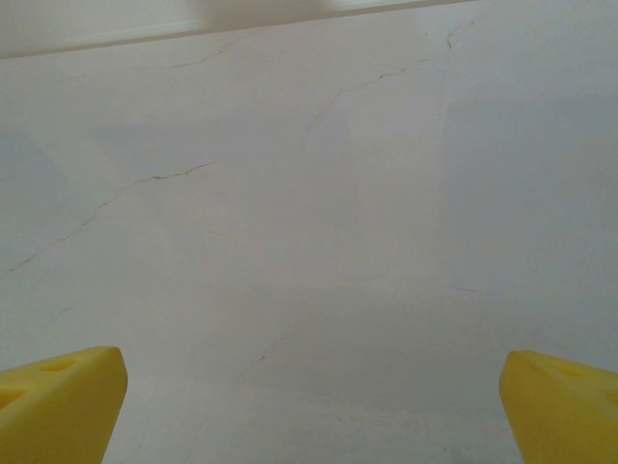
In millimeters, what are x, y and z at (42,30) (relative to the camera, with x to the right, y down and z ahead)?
(-327, -248, 463)

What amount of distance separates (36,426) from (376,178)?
0.648 feet

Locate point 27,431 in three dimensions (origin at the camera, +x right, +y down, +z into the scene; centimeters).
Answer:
(-4.8, 3.4, 6.5)

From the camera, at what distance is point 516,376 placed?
0.289 ft

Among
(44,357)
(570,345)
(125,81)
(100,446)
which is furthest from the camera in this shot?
(125,81)

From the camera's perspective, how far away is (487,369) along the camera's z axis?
0.151 m

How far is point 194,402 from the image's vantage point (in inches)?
6.51

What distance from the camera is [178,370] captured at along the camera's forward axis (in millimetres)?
176

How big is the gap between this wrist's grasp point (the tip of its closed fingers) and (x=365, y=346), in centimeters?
7.8

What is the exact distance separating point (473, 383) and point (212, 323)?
0.120 m

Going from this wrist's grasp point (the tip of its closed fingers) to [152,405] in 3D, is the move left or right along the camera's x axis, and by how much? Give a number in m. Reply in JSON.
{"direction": "left", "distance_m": 0.071}

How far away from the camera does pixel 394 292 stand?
18.0cm

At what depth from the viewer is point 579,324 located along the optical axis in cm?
15.5

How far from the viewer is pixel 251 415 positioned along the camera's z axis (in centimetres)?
15.8

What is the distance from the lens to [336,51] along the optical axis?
1.104 feet

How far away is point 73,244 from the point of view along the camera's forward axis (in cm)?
24.5

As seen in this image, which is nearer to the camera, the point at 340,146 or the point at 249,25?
the point at 340,146

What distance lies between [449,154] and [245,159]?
13.4 cm

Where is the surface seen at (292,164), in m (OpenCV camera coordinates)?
(-0.010, -0.044, 0.252)

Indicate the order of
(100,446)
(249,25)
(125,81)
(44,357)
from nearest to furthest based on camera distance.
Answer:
(100,446)
(44,357)
(125,81)
(249,25)

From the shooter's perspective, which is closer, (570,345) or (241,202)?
(570,345)

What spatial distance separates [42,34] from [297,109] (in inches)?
15.62

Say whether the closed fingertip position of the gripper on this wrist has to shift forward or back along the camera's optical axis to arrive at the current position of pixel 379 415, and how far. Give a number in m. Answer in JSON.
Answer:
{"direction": "forward", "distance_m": 0.054}

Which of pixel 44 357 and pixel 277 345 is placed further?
pixel 44 357

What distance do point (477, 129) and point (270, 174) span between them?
5.33 inches

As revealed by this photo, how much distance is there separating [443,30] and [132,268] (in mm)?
312

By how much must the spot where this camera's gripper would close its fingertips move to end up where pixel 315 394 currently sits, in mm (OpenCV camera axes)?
(2, 34, 64)
